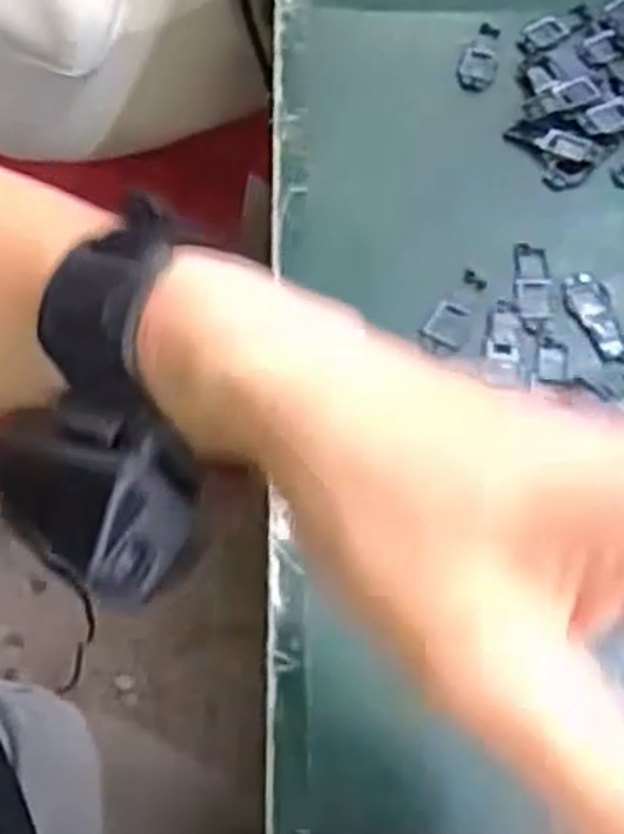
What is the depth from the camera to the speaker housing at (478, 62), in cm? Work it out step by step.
Edges: (492, 24), (469, 93)
Real size across the line of sight ≈ 3.3 cm
Apparent size = √((492 - 469)² + (93 - 24)²) = 73 px
Focal length ≈ 1020 px
Distance = focal length · real size / apparent size = 1020 · 3.3 / 73 = 46.1 cm
